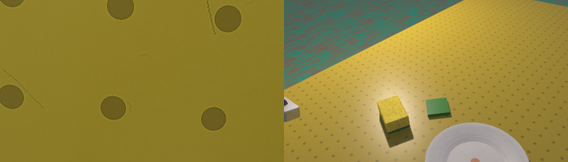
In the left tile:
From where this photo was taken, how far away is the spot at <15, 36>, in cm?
14.0
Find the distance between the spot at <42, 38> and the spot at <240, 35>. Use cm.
5.5
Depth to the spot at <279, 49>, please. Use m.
0.135
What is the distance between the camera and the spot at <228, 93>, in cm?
14.0
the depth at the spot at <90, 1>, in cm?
13.6
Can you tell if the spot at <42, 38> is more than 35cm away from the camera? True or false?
False
